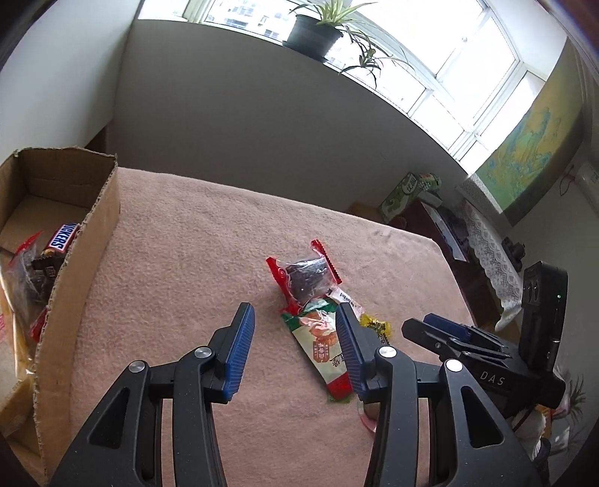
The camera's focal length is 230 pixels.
Give me the depth of pixel (465, 100). -> 1232 mm
what is distance of pixel (218, 73) to the camera -> 457 mm
If I'm looking through this camera, how far away is pixel (107, 299)? -> 133 mm
Say whether pixel (113, 242) is located less than 60 mm from the camera that shot this. Return a boolean. -> false
At what distance from the camera does pixel (244, 374) appear? -> 155 mm
Estimate the camera's range to pixel (106, 190). -> 124 mm
